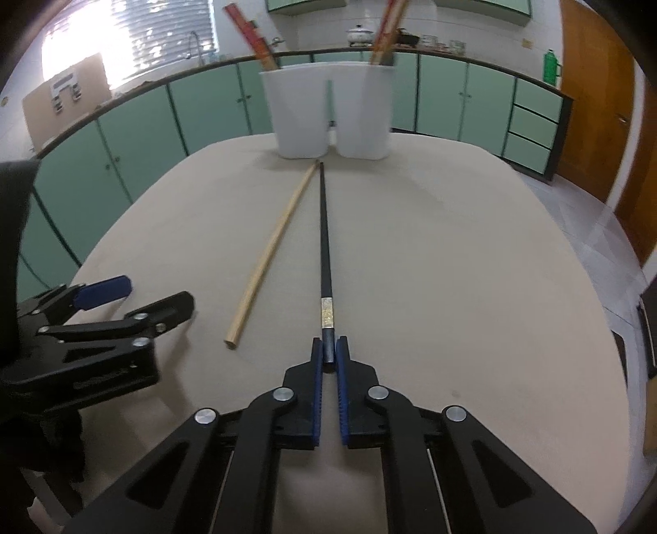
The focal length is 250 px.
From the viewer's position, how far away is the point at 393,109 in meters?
1.663

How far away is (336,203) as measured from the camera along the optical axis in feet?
0.711

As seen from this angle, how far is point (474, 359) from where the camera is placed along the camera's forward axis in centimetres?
11.6

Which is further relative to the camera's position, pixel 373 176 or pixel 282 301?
pixel 373 176

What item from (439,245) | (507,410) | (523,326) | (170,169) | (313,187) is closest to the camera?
(507,410)

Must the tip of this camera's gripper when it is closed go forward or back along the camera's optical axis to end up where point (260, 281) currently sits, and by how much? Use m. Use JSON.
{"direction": "forward", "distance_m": 0.033}

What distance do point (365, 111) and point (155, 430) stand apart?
0.328m

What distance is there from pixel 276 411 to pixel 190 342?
0.093m

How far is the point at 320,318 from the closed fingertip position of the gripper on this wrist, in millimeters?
19

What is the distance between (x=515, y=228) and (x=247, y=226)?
0.244 m

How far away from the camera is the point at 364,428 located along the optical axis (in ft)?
0.223

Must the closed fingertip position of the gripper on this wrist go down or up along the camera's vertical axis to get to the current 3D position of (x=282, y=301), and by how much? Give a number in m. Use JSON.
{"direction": "up", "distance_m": 0.023}

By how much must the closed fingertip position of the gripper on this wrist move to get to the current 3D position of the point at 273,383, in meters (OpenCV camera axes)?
(-0.029, 0.016, -0.012)

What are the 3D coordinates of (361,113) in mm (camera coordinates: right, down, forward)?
(36, -182, 233)

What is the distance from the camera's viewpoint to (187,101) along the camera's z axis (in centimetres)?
98.9

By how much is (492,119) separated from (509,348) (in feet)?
6.542

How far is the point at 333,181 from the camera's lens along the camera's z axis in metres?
0.243

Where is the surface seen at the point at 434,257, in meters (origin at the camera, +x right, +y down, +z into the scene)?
(0.074, -0.016, 0.166)

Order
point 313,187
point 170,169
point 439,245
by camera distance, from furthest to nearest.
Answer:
point 170,169 > point 313,187 > point 439,245

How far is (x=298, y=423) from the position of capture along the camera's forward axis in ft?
0.224

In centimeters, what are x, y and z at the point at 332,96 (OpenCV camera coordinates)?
(0.4, -20.2, 22.6)

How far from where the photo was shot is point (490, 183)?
0.239m

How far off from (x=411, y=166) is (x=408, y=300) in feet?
0.638

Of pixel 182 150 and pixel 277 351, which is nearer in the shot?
pixel 277 351

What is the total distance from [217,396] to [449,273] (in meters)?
0.159

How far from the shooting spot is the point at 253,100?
1347 millimetres

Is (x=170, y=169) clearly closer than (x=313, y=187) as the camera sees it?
No
